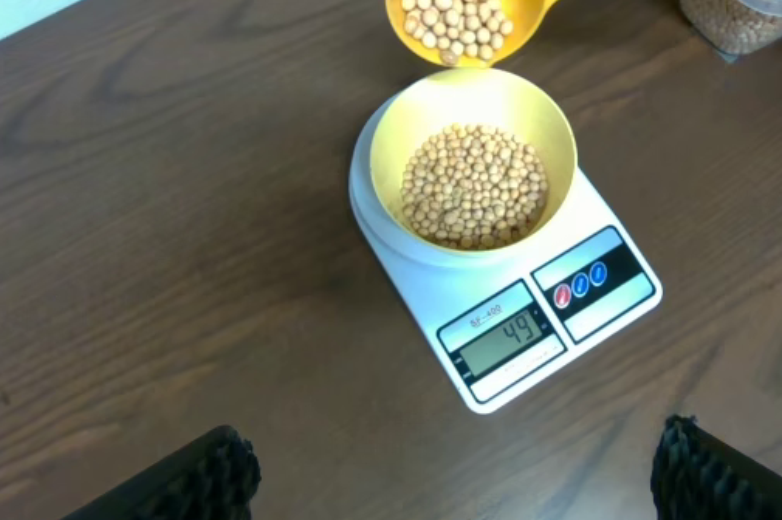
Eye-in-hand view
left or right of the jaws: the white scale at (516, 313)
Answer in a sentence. Relative to my fingers, the white scale at (516, 313) is on my right.
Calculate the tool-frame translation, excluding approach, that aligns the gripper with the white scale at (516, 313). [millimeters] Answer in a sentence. To center the white scale at (516, 313) on the tool axis, the gripper moves 40 mm right and 92 mm down.
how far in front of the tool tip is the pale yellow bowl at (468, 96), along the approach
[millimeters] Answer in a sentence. In the gripper's forward direction, the gap from the tips to the pale yellow bowl at (468, 96) measures 266 mm.
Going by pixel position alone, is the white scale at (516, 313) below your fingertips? Nope.
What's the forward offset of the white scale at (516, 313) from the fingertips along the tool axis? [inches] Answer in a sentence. Ignoring sideways offset, the white scale at (516, 313) is ahead of the fingertips along the gripper's axis by 8.4 in.
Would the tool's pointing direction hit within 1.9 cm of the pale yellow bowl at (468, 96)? nope
